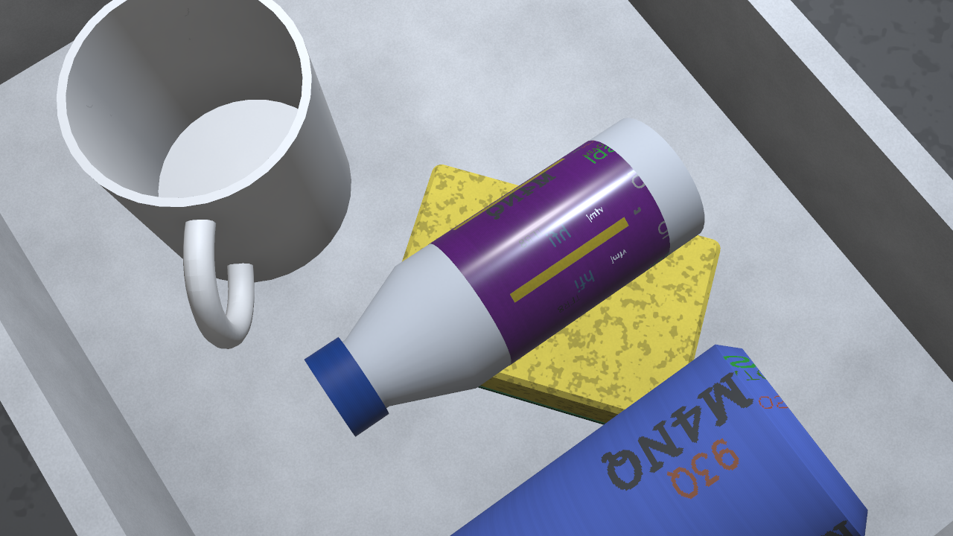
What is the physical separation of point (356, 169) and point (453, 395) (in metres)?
0.105

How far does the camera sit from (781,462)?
0.263 meters

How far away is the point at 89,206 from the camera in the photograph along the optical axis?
40.0cm

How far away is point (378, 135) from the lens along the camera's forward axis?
408 mm

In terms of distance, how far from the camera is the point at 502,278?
296 mm

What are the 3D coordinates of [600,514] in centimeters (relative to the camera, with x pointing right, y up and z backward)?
(3.6, -7.2, -27.8)

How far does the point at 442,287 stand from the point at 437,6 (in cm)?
17.8

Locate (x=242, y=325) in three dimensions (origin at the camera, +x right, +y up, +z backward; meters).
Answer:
(-0.085, -0.021, -0.347)

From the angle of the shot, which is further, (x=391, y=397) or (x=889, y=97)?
(x=889, y=97)

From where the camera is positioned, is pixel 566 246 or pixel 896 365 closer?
pixel 566 246

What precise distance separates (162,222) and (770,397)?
202 millimetres

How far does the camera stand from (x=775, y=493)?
0.263 metres

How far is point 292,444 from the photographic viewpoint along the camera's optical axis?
37.3 cm

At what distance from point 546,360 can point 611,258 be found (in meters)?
0.053

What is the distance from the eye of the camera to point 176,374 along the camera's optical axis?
381 mm

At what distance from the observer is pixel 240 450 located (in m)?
0.373

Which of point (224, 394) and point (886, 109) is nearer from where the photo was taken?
point (886, 109)
